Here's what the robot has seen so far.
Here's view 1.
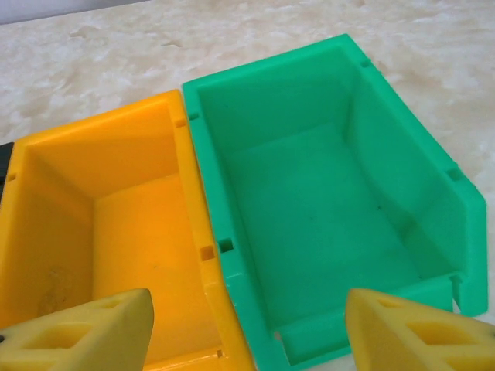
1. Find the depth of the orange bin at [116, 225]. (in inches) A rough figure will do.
10 inches.
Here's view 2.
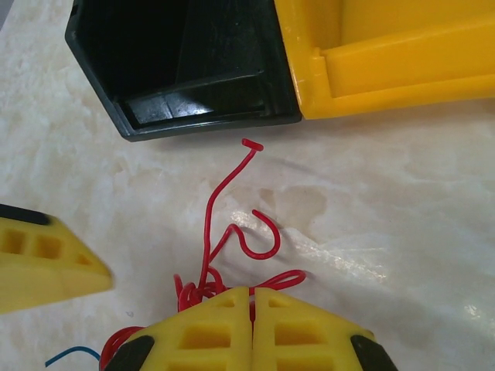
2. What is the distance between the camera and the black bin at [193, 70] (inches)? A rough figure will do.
9 inches.
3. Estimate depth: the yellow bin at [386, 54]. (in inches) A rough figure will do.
5 inches.
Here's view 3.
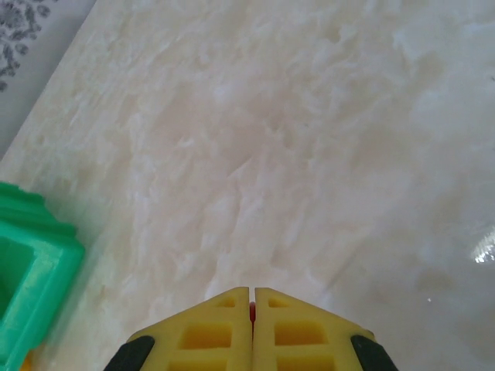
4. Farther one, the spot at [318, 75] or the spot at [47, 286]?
The spot at [47, 286].
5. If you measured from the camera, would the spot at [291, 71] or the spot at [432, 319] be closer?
The spot at [432, 319].
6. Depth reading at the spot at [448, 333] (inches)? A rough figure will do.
5 inches.
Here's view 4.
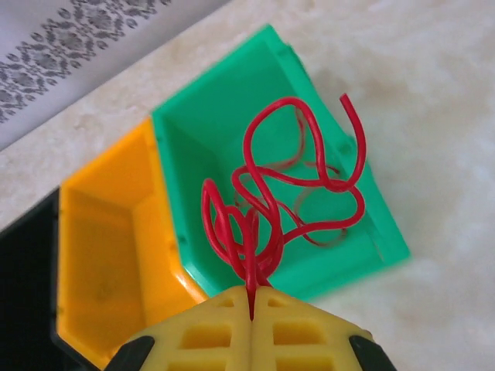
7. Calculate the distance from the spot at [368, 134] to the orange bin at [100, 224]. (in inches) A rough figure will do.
10 inches.
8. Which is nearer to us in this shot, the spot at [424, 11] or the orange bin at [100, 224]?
The spot at [424, 11].
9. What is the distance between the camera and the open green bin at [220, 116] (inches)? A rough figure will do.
10 inches.
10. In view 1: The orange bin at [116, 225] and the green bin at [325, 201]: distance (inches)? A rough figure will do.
7 inches.
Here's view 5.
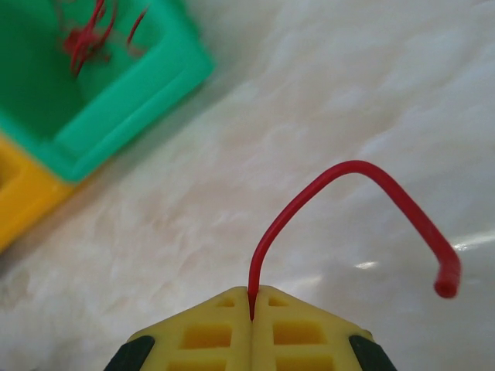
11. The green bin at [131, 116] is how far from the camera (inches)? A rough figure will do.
7 inches.
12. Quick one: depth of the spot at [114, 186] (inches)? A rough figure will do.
9 inches.
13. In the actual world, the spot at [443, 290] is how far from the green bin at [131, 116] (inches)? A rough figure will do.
7 inches.
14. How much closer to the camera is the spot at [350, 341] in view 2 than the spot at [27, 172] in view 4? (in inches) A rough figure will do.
18 inches.
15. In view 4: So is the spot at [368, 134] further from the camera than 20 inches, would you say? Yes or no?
No.
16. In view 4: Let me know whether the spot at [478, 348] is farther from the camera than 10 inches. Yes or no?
No.
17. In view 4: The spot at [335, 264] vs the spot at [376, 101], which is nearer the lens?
The spot at [335, 264].
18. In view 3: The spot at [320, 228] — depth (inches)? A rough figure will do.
7 inches.
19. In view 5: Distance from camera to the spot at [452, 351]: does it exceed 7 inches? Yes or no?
No.
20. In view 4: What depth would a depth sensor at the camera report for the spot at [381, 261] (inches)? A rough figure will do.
7 inches.
